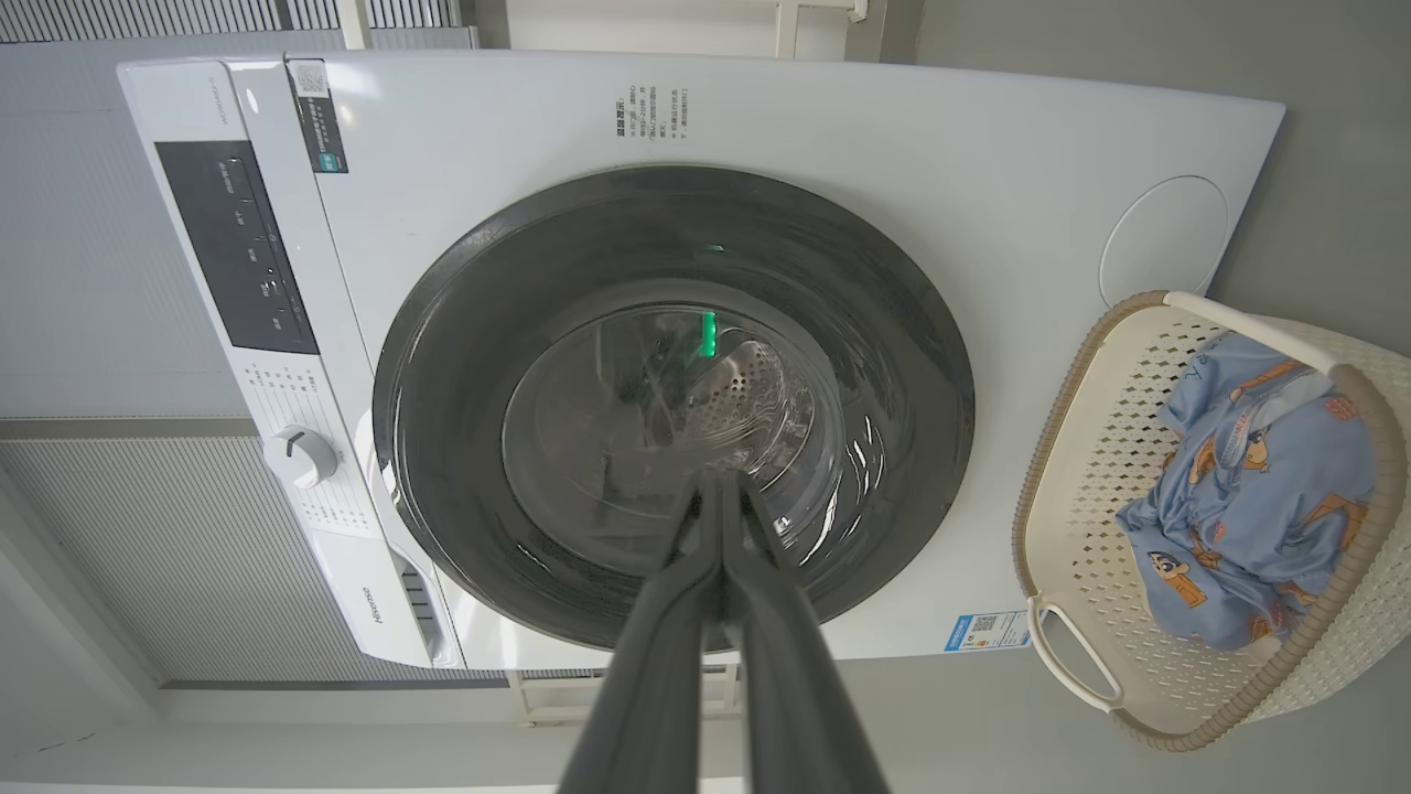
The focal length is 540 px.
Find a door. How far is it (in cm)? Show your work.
Position in the image: (440, 364)
Endpoints: (375, 441), (967, 360)
Apparent size = √((967 − 375)² + (441 − 360)²) = 598 px
Physical size ≈ 43.3 cm
Depth = focal length × physical size / apparent size = 540 × 43.3 / 598 = 39.1 cm
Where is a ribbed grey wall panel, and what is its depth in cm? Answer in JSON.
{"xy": [144, 528], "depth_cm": 123.7}
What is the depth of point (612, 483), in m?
0.522
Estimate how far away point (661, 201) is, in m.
0.320
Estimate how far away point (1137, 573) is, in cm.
45.5
